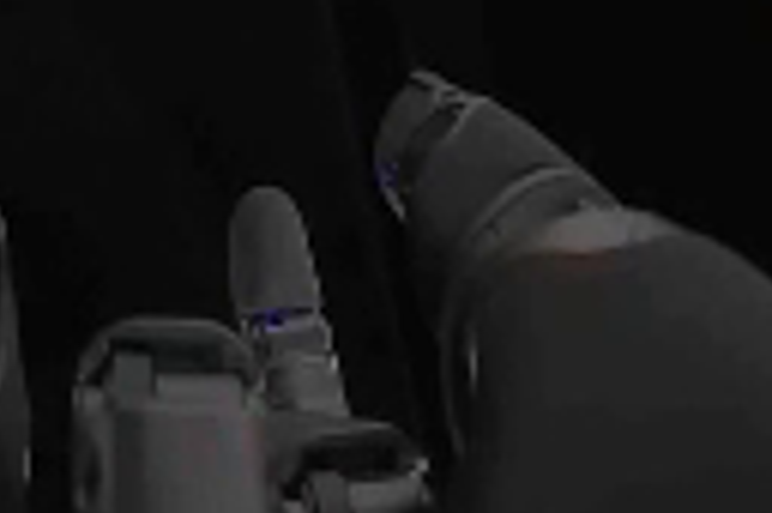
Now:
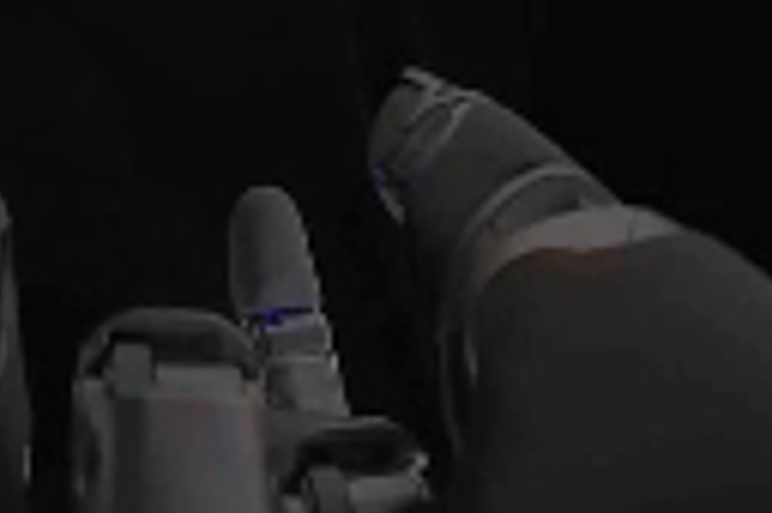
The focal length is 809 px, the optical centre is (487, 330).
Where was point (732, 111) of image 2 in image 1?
[700, 45]
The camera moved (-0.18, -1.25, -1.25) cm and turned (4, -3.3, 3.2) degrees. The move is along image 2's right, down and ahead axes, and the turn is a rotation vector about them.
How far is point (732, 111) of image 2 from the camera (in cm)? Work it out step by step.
In image 1: (700, 45)
Lens distortion: too large to triangulate
Depth ≈ 99.0 cm
